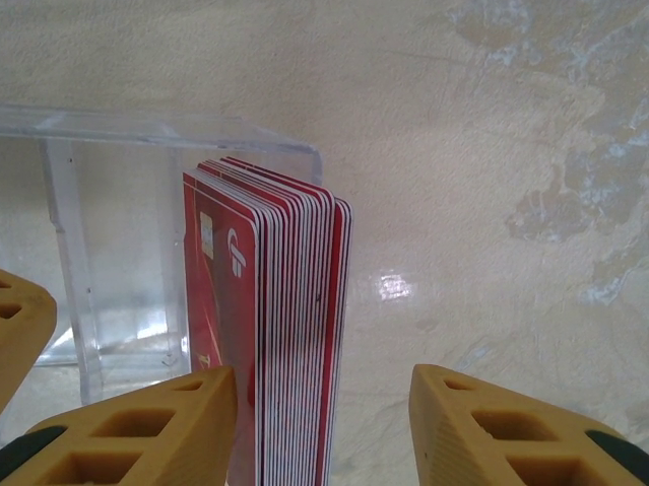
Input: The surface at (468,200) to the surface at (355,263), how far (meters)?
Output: About 0.054 meters apart.
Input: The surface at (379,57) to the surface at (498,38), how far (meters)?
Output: About 0.045 meters apart.
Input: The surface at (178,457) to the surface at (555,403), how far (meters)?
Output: About 0.216 meters apart.
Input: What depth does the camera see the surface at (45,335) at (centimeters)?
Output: I'd say 11.1 centimeters.
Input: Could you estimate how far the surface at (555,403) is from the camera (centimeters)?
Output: It's about 21.2 centimeters away.
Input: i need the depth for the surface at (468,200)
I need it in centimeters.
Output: Estimated at 16.7 centimeters.
